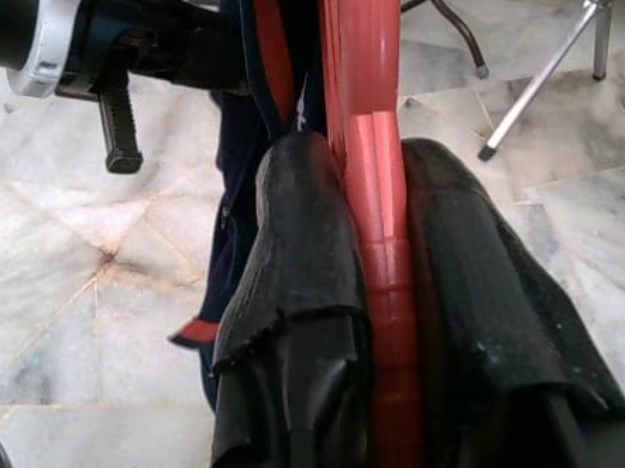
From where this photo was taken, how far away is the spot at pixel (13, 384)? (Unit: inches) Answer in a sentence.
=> The distance from the camera to the spot at pixel (13, 384) is 33.1 inches.
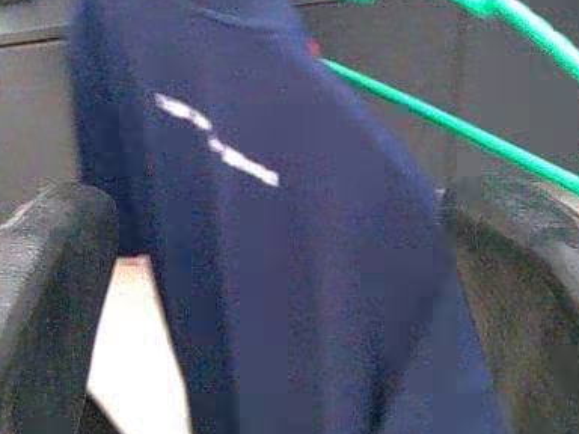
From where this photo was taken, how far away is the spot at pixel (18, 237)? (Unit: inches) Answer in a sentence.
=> The distance from the camera to the spot at pixel (18, 237) is 2.8 inches.
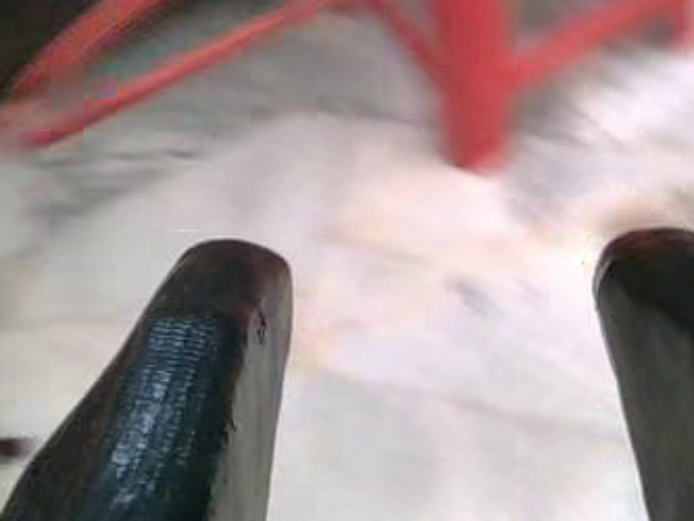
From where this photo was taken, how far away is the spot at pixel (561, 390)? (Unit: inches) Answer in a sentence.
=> The distance from the camera to the spot at pixel (561, 390) is 31.3 inches.
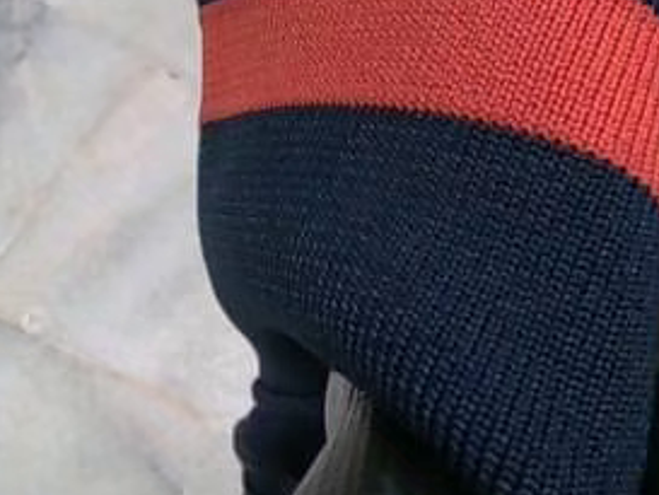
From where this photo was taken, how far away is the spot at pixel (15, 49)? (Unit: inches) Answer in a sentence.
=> The distance from the camera to the spot at pixel (15, 49) is 36.2 inches.
